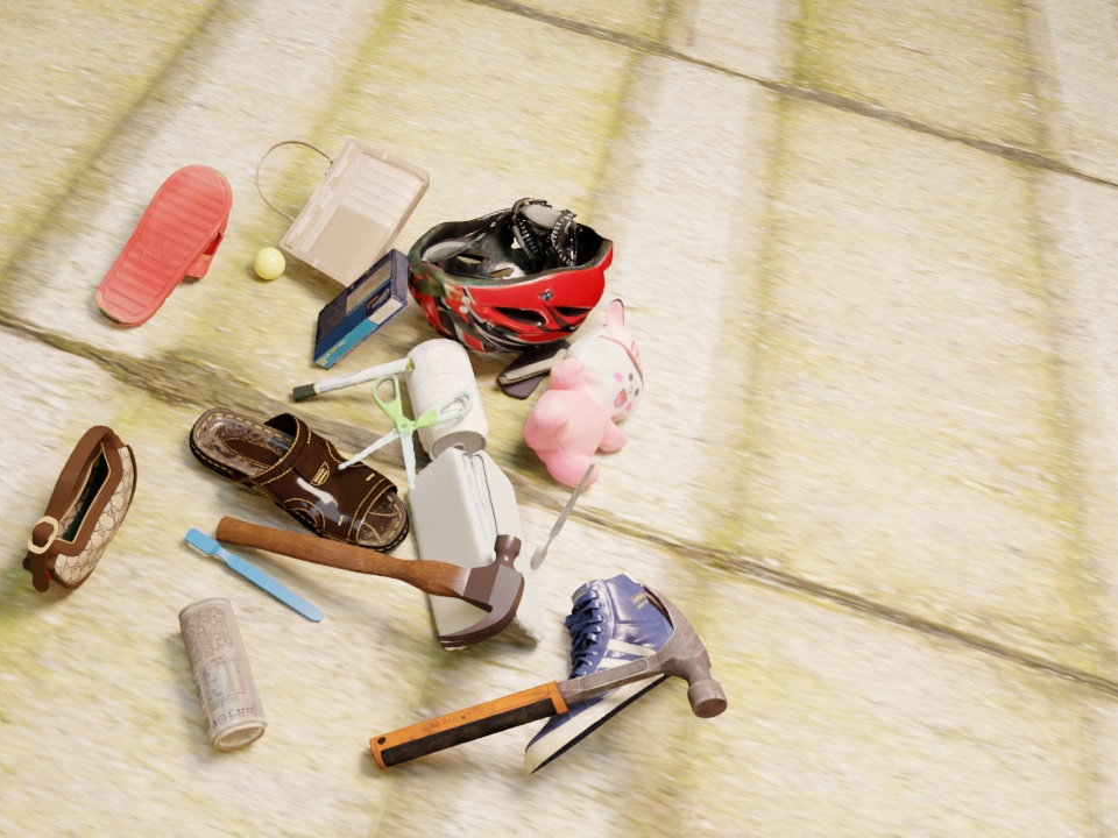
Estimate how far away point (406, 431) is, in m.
1.131
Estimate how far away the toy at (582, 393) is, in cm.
124.0
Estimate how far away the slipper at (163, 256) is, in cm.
133.0
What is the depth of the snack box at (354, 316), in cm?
125.3
